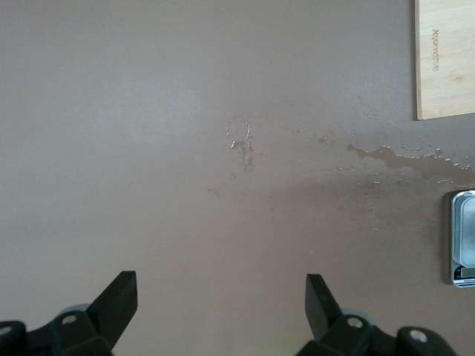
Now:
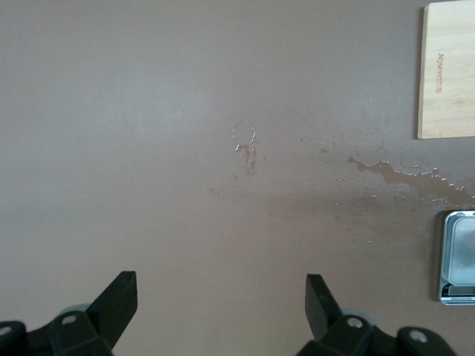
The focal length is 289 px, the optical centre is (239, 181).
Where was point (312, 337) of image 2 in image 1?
on the gripper
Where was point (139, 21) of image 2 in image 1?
[121, 23]
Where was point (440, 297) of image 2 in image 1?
[453, 279]
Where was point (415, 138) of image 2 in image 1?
[415, 119]
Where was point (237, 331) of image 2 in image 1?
[249, 330]
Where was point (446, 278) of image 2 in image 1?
[457, 260]
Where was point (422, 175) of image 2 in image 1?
[425, 157]
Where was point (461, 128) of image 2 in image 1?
[462, 105]
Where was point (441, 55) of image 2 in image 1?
[435, 31]
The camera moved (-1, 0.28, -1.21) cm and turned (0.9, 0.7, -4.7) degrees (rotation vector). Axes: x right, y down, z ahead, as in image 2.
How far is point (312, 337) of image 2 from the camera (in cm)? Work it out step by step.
Same point in image 1: it moves with the camera, so can't triangulate
Estimated depth ≈ 64.9 cm
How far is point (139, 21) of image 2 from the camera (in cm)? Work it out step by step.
Same point in image 1: (121, 23)
Lens distortion: small
Without the rotation = (121, 23) rotated by (-0.9, -0.7, 4.7) degrees = (131, 19)
Parallax in x = 131 − 139 = -8 px, too small to triangulate
Estimated depth ≈ 54.3 cm
